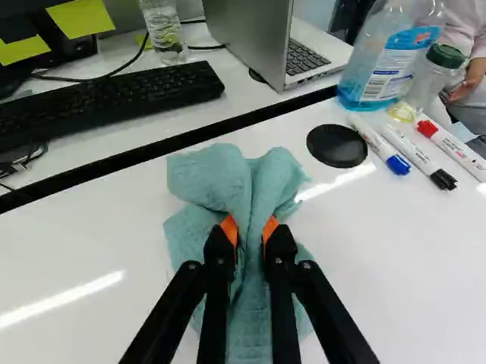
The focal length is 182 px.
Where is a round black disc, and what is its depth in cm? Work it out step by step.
Pixel: (337, 145)
Edge pixels: (306, 146), (367, 146)
Span in pixels = 367 − 306 = 61 px
Actual span ≈ 9.0 cm
Distance = focal length × actual span ÷ span in pixels = 182 × 9.0 ÷ 61 = 26.9 cm
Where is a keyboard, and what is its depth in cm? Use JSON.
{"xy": [113, 95], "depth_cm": 28.6}
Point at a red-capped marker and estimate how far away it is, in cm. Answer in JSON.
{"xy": [452, 145], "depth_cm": 25.6}
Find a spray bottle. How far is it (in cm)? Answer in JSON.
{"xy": [376, 72], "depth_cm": 25.6}
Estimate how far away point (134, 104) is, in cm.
28.0
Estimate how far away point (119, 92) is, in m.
0.29
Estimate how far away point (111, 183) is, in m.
0.24
